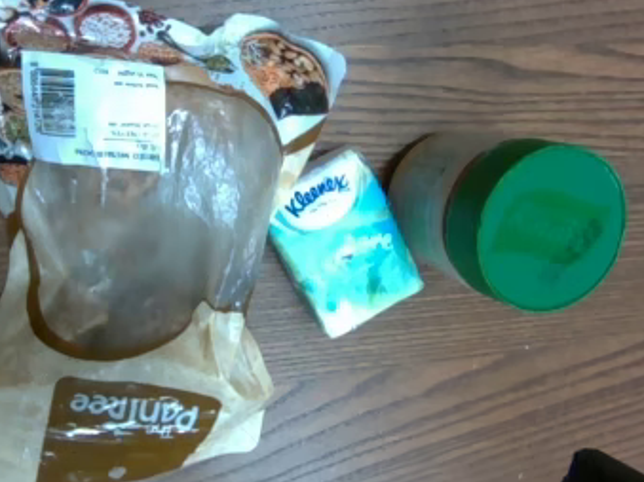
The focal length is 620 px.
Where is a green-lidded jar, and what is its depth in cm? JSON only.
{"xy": [511, 211], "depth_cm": 22.9}
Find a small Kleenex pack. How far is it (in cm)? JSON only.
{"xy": [333, 230], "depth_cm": 27.4}
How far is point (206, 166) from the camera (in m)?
0.24
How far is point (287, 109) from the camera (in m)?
0.25
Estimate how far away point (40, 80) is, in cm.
20.9
